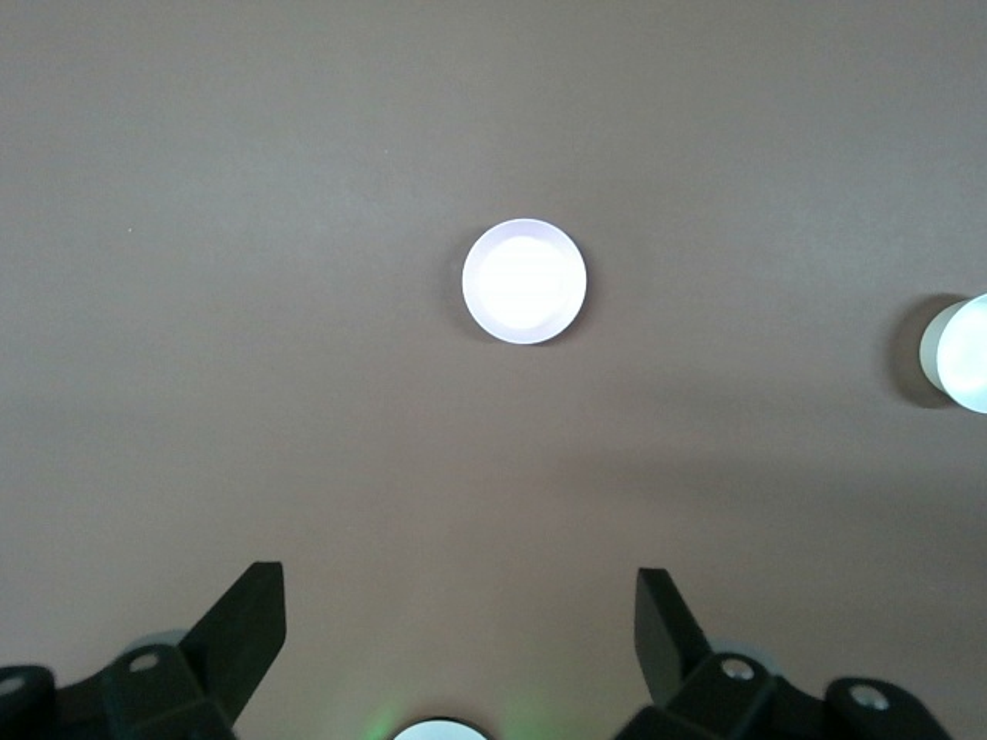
Any idea how wide the white bowl @ <522, 270> is? A rough figure will do. Reply in plain English. -> In reality, the white bowl @ <522, 270> is 121 millimetres wide.
For this image, determine the depth of the white bowl @ <522, 270>. A rough figure will do. Reply in plain English. -> From the viewpoint of this photo, the white bowl @ <522, 270> is 614 millimetres away.
